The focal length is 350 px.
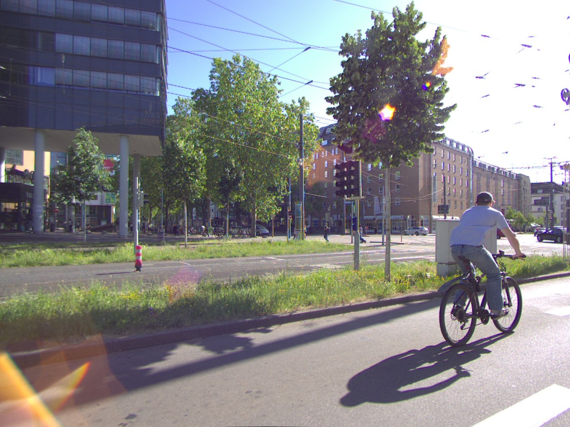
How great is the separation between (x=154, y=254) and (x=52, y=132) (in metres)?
26.5

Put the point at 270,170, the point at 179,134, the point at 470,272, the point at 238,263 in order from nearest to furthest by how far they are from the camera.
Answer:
the point at 470,272 < the point at 238,263 < the point at 179,134 < the point at 270,170

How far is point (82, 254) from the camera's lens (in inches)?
585

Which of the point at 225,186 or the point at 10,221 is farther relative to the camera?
the point at 10,221

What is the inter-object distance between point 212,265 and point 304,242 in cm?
1291

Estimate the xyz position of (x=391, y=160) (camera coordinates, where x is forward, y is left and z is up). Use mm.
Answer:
(7853, -2344, 1126)

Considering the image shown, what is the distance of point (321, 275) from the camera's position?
6.86 metres

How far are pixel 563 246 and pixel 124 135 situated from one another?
3429 cm

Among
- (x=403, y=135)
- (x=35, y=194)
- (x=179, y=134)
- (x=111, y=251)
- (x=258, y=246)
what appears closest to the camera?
(x=403, y=135)

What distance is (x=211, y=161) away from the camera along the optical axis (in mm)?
37020

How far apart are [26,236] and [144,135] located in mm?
13724

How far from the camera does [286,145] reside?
1584 inches

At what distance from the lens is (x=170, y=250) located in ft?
55.0

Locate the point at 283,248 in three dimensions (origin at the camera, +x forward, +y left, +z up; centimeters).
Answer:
(2082, 12, -200)

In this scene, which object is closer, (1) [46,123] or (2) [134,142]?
(1) [46,123]

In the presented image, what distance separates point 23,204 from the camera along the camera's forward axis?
33687 mm

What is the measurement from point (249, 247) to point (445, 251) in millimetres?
15713

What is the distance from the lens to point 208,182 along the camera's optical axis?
1636 inches

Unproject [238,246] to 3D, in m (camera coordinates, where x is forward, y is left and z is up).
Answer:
(21.29, 2.82, -1.91)

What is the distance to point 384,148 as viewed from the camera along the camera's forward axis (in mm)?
7631

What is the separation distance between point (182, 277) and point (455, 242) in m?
7.64

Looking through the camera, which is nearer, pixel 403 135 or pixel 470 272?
pixel 470 272

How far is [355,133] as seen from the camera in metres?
8.41
